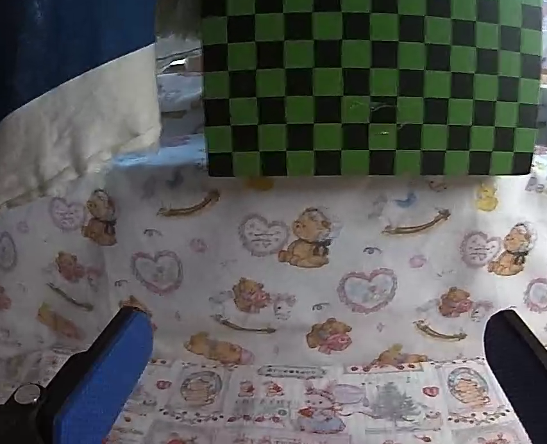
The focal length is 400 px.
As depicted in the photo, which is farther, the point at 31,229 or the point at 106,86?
the point at 31,229

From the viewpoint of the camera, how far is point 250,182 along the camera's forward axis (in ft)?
0.710

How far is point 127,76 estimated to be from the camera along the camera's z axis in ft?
0.553

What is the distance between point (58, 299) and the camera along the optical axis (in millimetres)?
262

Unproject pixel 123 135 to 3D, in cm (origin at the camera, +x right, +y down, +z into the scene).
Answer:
(-7.3, -4.0, 17.7)

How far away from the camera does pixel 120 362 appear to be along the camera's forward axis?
0.092 meters

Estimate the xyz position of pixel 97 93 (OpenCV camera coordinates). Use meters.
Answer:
(-0.083, -0.058, 0.164)

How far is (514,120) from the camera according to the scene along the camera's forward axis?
16.9 centimetres

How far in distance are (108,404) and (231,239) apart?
0.151 m

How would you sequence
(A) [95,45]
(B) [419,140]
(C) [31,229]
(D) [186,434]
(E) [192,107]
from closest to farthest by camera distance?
(A) [95,45] → (B) [419,140] → (D) [186,434] → (C) [31,229] → (E) [192,107]

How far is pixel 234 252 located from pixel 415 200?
0.109 meters

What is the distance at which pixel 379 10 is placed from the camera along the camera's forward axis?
156mm

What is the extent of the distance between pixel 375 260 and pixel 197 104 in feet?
0.627

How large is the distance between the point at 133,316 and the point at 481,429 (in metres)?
0.203

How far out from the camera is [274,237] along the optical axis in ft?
0.742

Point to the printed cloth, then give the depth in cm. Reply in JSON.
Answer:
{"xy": [318, 442], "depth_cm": 19.4}

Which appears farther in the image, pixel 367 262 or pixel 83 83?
pixel 367 262

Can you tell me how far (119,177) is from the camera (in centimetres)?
22.5
